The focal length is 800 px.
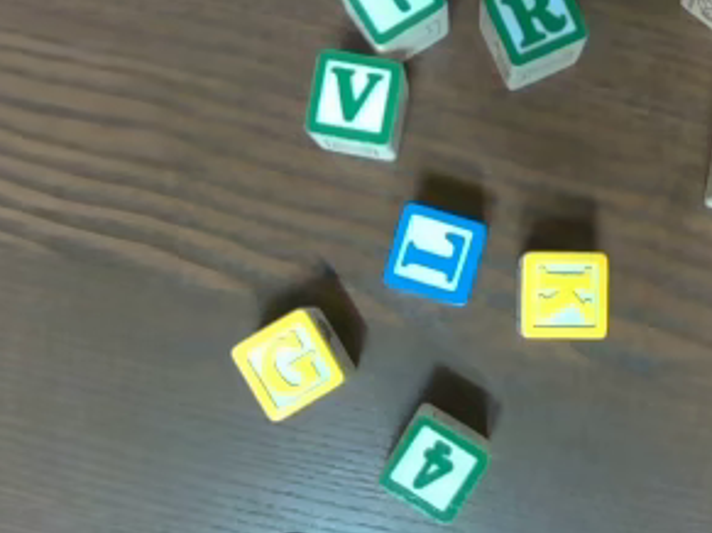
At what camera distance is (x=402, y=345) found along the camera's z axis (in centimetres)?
30.7

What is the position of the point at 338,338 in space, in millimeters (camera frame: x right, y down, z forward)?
(-5, 28, 311)

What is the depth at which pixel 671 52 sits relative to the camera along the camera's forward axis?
0.30 metres

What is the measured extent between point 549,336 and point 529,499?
72 mm

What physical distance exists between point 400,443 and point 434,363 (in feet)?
0.13

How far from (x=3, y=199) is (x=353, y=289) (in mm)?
138

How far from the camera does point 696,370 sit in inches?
11.46

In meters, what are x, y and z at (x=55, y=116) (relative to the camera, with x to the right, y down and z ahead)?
(-0.112, -0.057, 0.330)

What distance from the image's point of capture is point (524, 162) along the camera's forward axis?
0.30 meters

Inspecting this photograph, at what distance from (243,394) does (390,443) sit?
0.06 m

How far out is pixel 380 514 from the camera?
1.003 ft

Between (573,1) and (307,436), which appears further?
(307,436)

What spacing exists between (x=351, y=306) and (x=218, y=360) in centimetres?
5.4

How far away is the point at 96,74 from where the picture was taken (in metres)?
0.33

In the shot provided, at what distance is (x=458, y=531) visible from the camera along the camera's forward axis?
301 mm

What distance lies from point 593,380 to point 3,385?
0.740 feet

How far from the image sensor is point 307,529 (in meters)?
0.31

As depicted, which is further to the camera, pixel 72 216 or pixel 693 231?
pixel 72 216

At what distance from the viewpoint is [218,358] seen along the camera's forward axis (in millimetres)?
317

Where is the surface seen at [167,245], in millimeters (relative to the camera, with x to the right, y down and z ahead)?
(-70, -8, 321)

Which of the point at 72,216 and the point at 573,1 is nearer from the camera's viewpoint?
the point at 573,1
